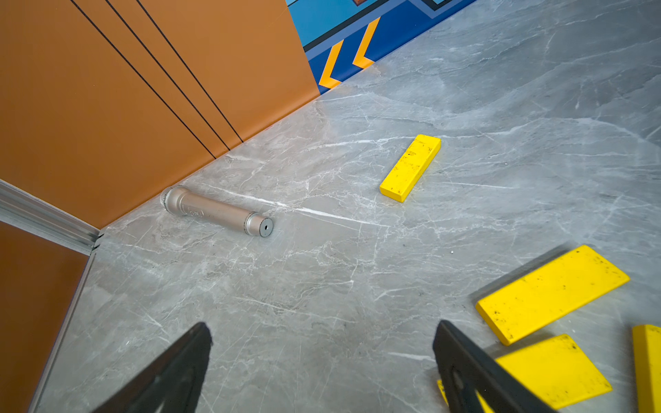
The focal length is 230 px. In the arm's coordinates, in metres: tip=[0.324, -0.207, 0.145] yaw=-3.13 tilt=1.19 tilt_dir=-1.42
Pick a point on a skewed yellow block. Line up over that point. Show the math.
Skewed yellow block: pixel (552, 366)
Going straight down, the gripper lands at: (376, 371)
Offset right in the picture ≈ 0.115 m
Offset up in the picture ≈ -0.003 m
Picture right, in the arm's axes = (cos(yaw), sin(yaw)) = (cos(-3.13), sin(-3.13)) = (-1.000, -0.012)
Picture up, in the arm's axes = (-sin(yaw), cos(yaw)) = (0.012, -1.000)
Move = offset right * picture right + offset up * picture up = 0.115 * (-1.000, -0.012) + (-0.003) * (0.012, -1.000) = (-0.115, 0.002) m
Goal = tip + move = (0.324, -0.207) + (-0.115, 0.002) = (0.209, -0.205) m
Length of the move = sqrt((-0.115)^2 + 0.002^2) = 0.115 m
Lined up already (within 0.02 m)? 0.115 >= 0.02, so no
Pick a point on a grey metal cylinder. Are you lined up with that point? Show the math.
Grey metal cylinder: pixel (182, 202)
Going straight down, the gripper lands at: (376, 371)
Offset right in the picture ≈ -0.273 m
Offset up in the picture ≈ 0.216 m
Picture right, in the arm's axes = (cos(yaw), sin(yaw)) = (cos(-3.13), sin(-3.13)) = (-1.000, -0.012)
Picture up, in the arm's axes = (-sin(yaw), cos(yaw)) = (0.012, -1.000)
Move = offset right * picture right + offset up * picture up = -0.273 * (-1.000, -0.012) + 0.216 * (0.012, -1.000) = (0.276, -0.213) m
Goal = tip + move = (0.324, -0.207) + (0.276, -0.213) = (0.600, -0.420) m
Length of the move = sqrt(0.276^2 + (-0.213)^2) = 0.349 m
Lined up (within 0.02 m)? 0.349 >= 0.02, so no
